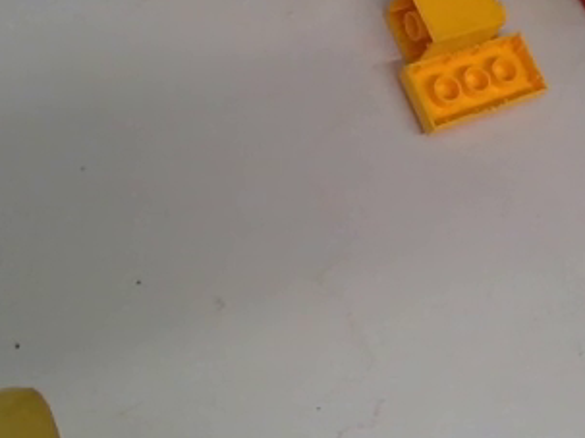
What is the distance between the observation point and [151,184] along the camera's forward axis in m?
0.30

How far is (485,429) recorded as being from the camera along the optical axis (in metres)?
0.30

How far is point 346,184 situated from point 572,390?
5.12 inches

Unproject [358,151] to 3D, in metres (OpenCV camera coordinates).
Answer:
(0.028, -0.029, 0.324)

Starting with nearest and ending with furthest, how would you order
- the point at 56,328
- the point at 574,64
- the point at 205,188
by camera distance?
the point at 56,328, the point at 205,188, the point at 574,64

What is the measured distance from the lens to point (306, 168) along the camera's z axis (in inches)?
12.51

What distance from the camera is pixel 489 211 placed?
0.33 m

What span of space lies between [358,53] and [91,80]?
0.365ft

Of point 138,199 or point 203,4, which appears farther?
point 203,4

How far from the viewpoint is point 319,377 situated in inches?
11.77

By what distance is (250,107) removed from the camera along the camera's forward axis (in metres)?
0.32

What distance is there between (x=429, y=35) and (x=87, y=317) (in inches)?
6.90

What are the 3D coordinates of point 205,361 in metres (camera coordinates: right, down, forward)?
(-0.031, 0.052, 0.293)

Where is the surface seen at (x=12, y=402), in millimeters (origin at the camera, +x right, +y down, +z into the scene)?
(-31, 21, 95)

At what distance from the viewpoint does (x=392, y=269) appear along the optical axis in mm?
314

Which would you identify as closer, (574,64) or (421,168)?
(421,168)

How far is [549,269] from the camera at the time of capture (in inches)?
12.87

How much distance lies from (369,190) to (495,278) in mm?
66

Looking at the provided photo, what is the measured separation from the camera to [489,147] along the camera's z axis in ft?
1.10

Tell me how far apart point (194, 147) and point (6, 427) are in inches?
8.82

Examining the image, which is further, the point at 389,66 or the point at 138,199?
the point at 389,66

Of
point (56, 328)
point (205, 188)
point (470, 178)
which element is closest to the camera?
point (56, 328)

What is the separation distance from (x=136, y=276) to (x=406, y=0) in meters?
0.16
